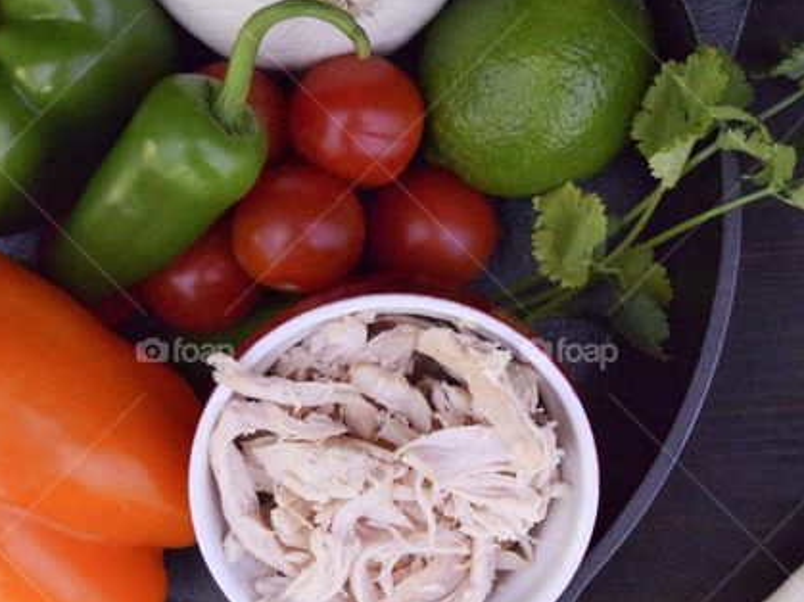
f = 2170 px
- Distance between the lime @ (534,79) and the cilantro sprig @ (685,142) please
Use centimetres. Return JSON.
- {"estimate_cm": 3.9}
- What's the camera's distance to the lime, in centimetres? Return JSON.
- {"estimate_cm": 50.6}
